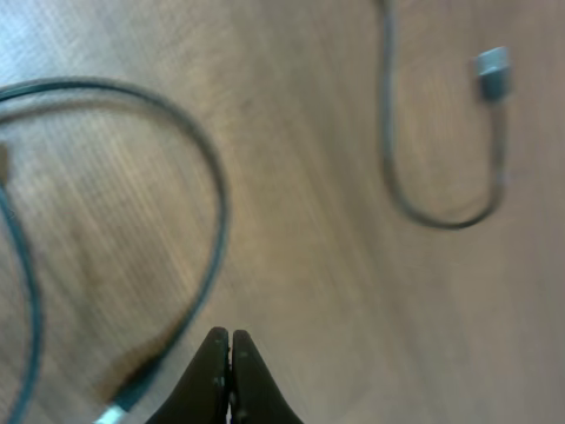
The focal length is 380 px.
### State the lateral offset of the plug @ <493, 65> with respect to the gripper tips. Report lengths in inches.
right: 6.3 in

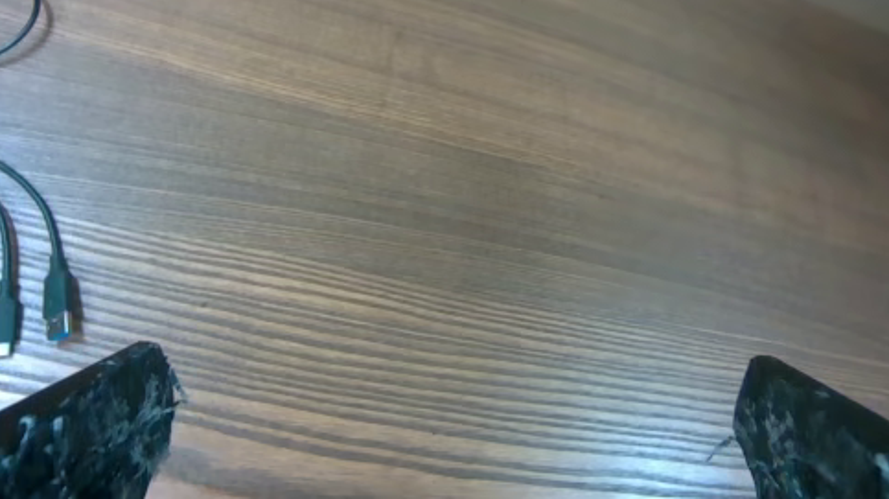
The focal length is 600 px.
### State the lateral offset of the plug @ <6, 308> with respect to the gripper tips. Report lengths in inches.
left: 9.7 in

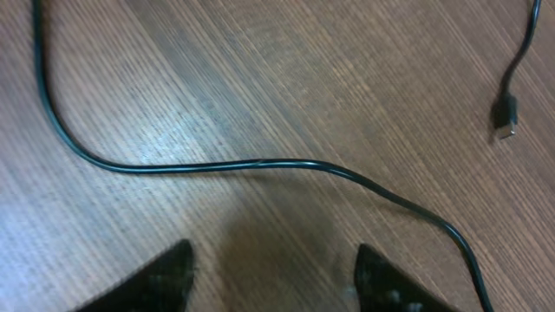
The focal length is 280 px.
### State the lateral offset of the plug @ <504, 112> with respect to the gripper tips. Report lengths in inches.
right: 4.9 in

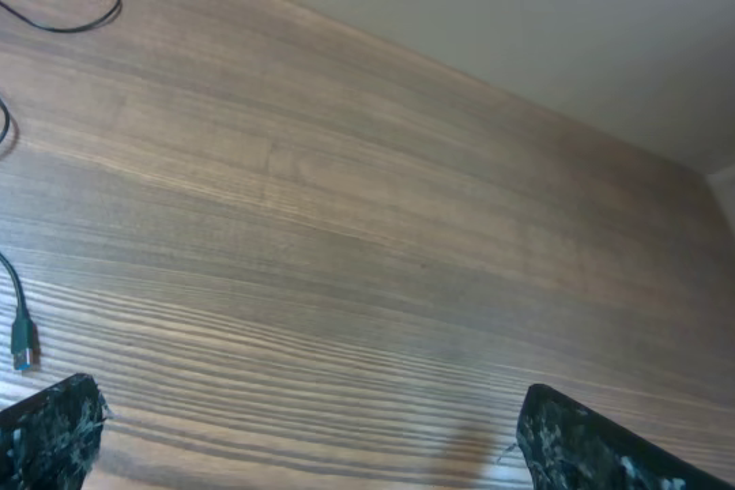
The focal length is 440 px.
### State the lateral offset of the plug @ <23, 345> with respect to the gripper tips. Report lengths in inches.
left: 8.6 in

